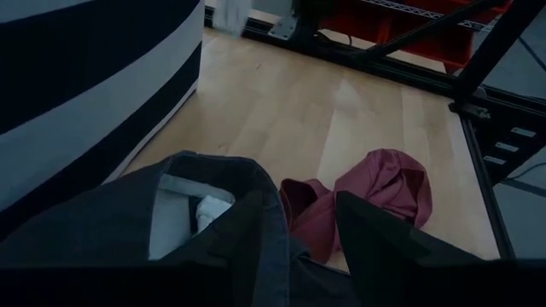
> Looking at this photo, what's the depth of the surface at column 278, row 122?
roughly 45.7 cm
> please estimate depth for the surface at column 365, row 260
roughly 8.0 cm
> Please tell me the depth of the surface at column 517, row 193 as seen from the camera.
roughly 155.8 cm
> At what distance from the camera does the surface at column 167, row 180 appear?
roughly 23.6 cm
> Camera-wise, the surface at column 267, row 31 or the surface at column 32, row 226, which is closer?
the surface at column 32, row 226
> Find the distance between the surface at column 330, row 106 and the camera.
roughly 51.3 cm
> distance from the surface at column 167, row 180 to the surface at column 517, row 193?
roughly 198.9 cm
